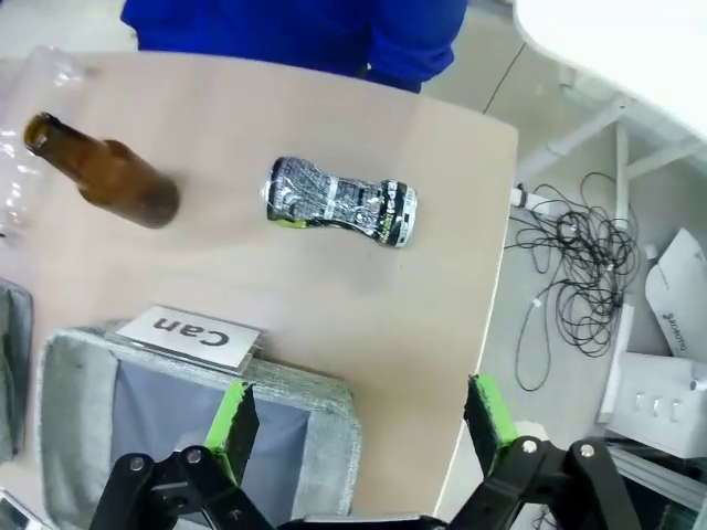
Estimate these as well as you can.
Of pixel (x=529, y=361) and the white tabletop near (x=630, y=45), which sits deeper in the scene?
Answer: Pixel (x=529, y=361)
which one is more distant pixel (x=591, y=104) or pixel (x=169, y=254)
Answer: Pixel (x=591, y=104)
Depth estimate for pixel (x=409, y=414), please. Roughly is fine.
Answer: Around 367mm
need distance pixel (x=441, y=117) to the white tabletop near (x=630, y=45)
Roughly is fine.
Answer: Around 420mm
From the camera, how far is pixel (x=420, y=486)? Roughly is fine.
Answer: Around 361mm
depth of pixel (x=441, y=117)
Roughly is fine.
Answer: Around 391mm
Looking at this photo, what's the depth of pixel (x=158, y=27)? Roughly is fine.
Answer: Around 362mm
